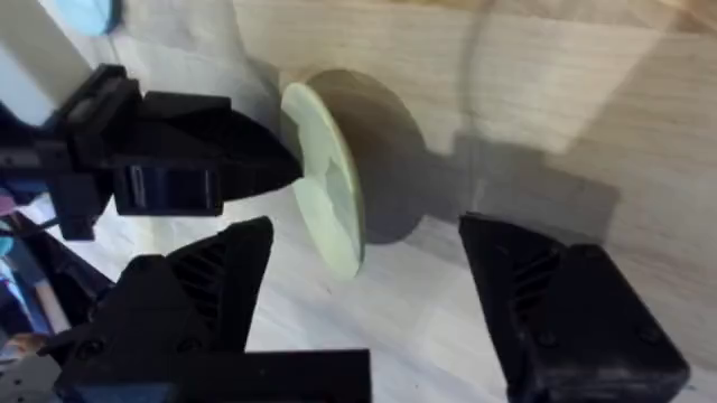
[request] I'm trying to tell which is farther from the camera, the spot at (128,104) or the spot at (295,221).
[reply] the spot at (295,221)
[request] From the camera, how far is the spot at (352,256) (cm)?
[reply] approx. 21.5cm
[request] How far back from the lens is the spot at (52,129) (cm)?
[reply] approx. 18.8cm
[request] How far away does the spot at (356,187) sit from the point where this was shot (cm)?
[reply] approx. 18.6cm
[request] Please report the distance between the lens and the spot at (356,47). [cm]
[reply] approx. 21.8cm
